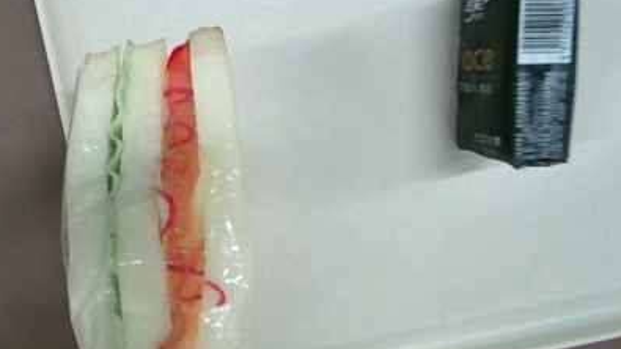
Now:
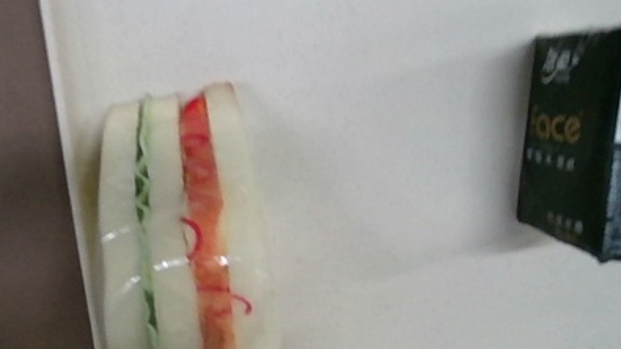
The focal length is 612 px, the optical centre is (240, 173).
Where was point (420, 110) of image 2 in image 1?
[365, 56]
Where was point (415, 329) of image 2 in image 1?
[376, 248]
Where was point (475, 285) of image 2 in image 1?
[425, 206]
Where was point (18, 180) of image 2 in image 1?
[23, 138]
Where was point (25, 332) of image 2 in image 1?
[38, 270]
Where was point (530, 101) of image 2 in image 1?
[459, 41]
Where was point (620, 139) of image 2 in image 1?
[522, 61]
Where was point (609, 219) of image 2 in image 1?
[518, 130]
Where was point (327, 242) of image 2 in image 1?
[293, 176]
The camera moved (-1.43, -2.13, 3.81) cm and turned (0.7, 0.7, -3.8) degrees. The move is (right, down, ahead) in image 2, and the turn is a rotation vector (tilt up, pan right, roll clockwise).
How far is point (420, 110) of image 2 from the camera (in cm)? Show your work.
In image 1: (365, 56)
Lens distortion: small
With the camera's turn undone = (365, 56) rotated by (-0.7, -0.7, 3.8) degrees = (364, 72)
Parallax in x = 364 - 420 = -56 px
Pixels from centre = 364 - 240 = 124 px
Depth = (focal length · move right - pixels from centre · move ahead) / parallax = (612 · (-1.43) - 124 · 3.81) / (-56) = (-875.16 - 472.44) / (-56) = -1347.6 / (-56) = 24.1 cm
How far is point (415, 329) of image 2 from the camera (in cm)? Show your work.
In image 1: (376, 248)
Lens distortion: small
With the camera's turn undone = (376, 248) rotated by (-0.7, -0.7, 3.8) degrees = (363, 264)
Parallax in y = 264 - 329 = -65 px
Pixels from centre = 264 - 173 = 91 px
Depth = (focal length · move down - pixels from centre · move ahead) / parallax = (612 · (-2.13) - 91 · 3.81) / (-65) = (-1303.56 - 346.71) / (-65) = -1650.27 / (-65) = 25.4 cm
